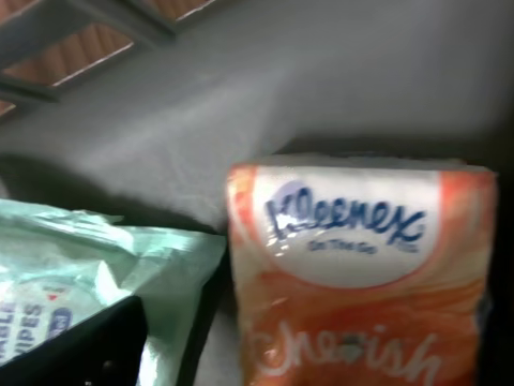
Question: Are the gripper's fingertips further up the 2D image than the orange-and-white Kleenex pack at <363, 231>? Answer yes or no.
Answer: no

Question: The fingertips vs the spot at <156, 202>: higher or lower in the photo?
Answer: lower

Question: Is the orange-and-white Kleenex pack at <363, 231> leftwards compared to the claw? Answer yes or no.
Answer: no

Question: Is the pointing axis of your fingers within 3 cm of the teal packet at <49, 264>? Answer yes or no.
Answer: no

